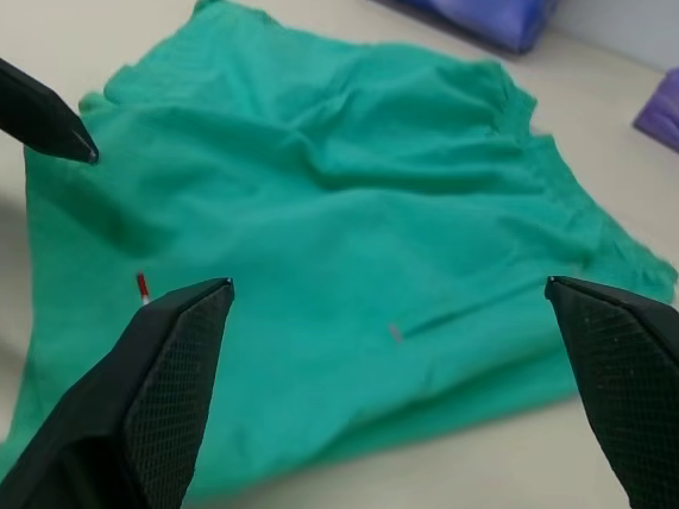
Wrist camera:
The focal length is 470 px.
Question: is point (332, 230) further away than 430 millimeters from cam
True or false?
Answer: false

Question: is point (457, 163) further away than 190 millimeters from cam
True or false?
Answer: true

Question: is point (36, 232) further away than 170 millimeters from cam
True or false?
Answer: true

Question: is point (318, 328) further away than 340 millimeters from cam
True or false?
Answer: false

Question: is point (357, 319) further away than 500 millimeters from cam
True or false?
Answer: false

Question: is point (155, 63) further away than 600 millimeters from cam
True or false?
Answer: false

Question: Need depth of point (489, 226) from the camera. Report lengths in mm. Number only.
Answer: 279

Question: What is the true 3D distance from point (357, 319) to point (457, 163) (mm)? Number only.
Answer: 163

